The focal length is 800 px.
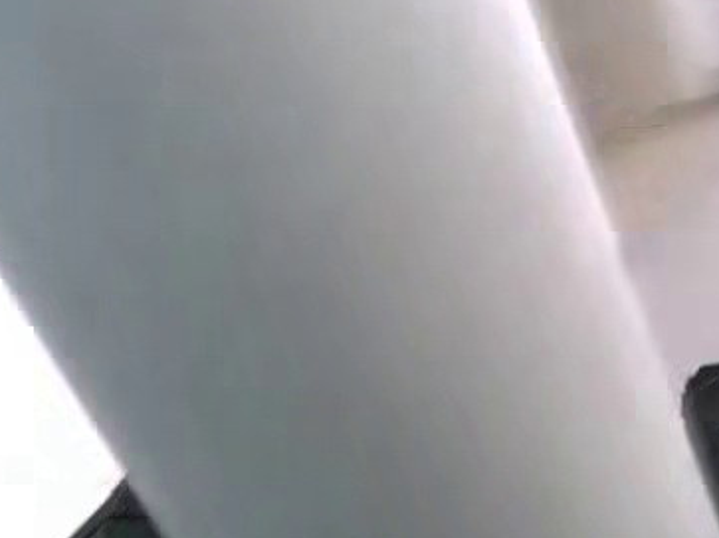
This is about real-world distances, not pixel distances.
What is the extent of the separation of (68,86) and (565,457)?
41mm

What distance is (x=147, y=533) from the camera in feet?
0.23

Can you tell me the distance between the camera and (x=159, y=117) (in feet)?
0.18

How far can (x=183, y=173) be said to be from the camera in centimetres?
5.5

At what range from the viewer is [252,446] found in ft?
0.18

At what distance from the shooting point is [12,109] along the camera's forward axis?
57mm

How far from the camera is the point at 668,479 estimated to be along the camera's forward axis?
2.32 inches

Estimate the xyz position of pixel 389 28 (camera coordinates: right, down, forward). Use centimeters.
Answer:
(0.2, -1.6, 5.6)

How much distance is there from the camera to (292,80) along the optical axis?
55 mm

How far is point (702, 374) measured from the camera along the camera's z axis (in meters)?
0.09

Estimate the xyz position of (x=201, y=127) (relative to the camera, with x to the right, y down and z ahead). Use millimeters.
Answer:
(-10, -9, 55)

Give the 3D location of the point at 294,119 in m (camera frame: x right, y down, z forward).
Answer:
(-0.004, -0.010, 0.055)

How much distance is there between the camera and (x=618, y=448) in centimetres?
5.5
